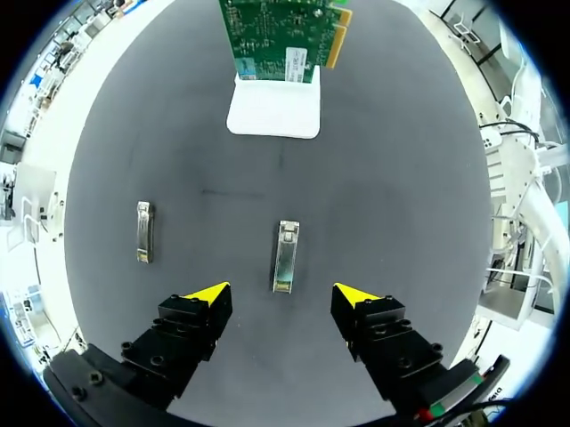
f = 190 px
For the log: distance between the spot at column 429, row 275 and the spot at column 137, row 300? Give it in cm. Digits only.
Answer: 31.3
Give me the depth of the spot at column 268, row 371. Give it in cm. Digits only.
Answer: 14.0
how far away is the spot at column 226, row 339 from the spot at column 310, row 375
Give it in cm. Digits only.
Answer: 9.5
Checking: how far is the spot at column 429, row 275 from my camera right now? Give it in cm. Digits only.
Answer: 15.0
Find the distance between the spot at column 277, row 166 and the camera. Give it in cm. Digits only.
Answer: 14.9
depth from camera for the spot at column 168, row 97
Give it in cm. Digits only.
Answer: 14.8
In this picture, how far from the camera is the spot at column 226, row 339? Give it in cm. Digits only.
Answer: 14.1
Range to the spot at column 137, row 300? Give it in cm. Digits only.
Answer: 13.8
